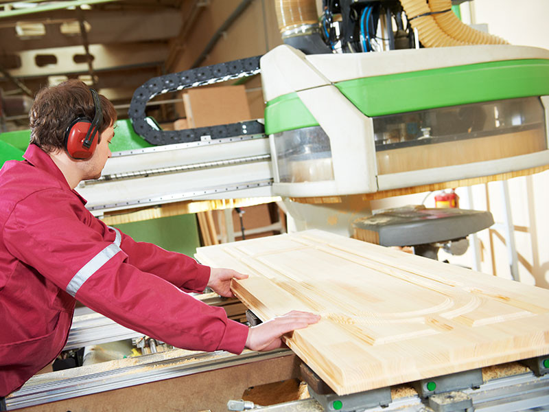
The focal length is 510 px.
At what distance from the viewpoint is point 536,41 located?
3.00 meters

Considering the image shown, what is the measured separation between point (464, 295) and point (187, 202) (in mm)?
1525

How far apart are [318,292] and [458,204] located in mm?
2907

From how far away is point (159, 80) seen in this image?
221cm

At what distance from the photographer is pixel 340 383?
76 centimetres

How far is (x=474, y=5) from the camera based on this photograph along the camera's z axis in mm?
3562

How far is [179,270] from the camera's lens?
1526mm

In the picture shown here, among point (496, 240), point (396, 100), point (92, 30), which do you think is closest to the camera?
point (396, 100)

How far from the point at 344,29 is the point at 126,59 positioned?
8.50m

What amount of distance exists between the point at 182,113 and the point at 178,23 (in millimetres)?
2201

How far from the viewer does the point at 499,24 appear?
3.33 metres

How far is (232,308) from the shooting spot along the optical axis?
1.82 meters

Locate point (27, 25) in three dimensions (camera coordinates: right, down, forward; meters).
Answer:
(-3.92, -2.87, 8.10)

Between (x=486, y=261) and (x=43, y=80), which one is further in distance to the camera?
(x=43, y=80)

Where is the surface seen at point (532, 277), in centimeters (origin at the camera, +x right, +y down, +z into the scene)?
(170, 47, 335)

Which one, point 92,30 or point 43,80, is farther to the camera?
point 43,80

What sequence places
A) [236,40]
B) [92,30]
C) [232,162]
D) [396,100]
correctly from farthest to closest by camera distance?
[92,30] → [236,40] → [232,162] → [396,100]

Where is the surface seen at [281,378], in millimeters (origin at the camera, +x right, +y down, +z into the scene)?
(16, 384, 1139)

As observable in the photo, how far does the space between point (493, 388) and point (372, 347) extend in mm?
224

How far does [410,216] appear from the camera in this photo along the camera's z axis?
85.3 inches

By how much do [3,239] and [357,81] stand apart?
1222mm

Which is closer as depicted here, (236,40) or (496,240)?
(496,240)

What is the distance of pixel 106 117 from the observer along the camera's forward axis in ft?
4.02
